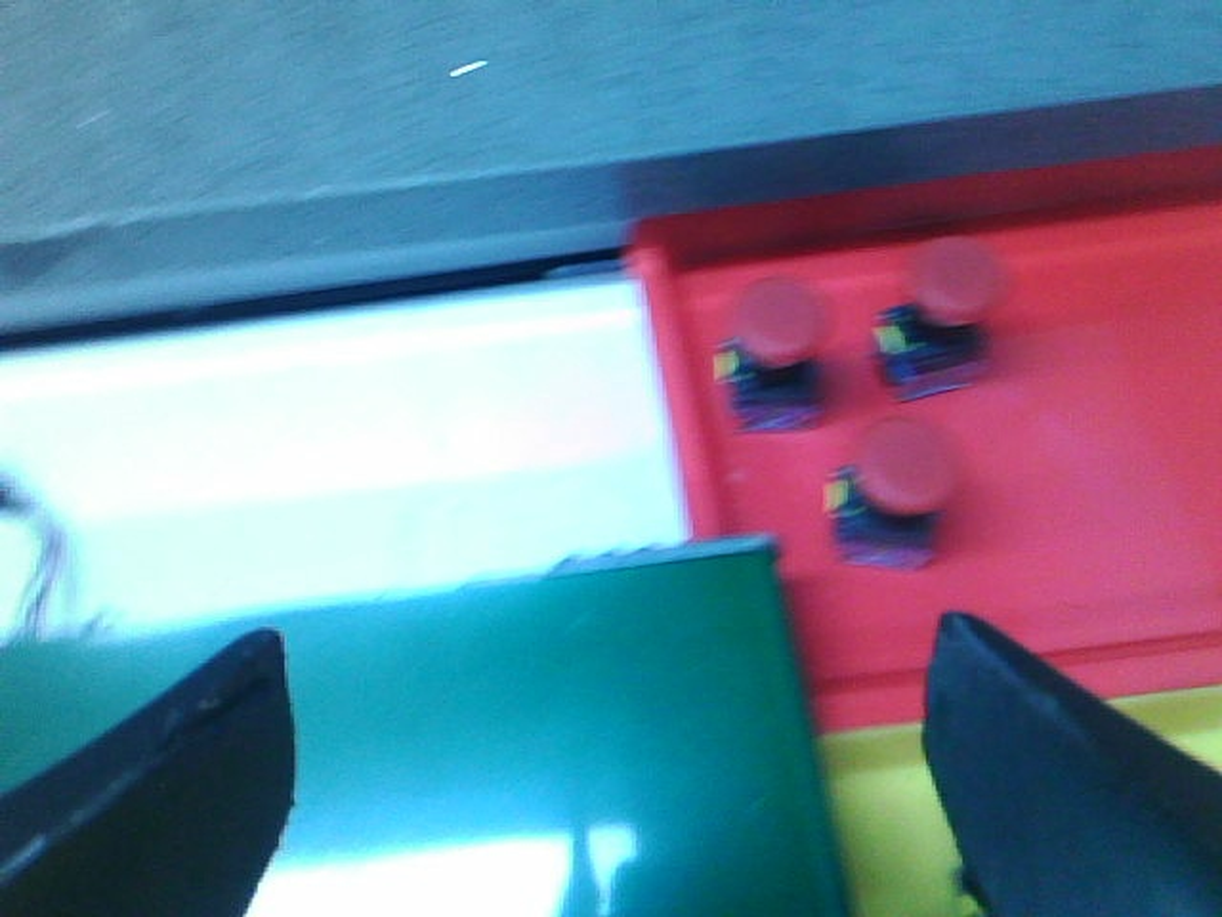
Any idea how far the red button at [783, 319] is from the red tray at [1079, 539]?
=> 6.2 inches
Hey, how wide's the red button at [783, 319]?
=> 1.5 inches
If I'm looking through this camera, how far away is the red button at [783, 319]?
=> 14.2 inches
